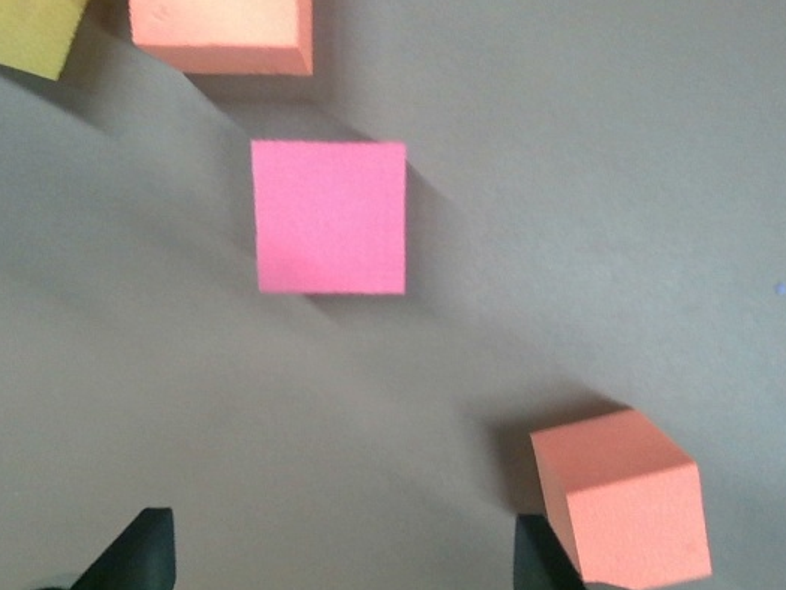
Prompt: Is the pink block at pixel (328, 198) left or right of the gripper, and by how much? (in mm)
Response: I'd say 11 mm to the left.

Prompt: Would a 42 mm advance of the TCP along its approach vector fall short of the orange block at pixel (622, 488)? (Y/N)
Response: Y

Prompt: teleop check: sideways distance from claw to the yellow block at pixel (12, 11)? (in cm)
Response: 13.2 cm to the left, approximately.

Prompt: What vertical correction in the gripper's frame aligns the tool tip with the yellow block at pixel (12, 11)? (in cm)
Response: You'd move 17.7 cm up.

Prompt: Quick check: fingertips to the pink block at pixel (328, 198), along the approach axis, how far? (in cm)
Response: Roughly 7.1 cm ahead of the tips.

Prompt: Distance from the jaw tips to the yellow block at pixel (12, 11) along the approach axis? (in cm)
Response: About 7.2 cm, forward only.

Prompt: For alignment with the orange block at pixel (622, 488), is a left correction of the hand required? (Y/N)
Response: N

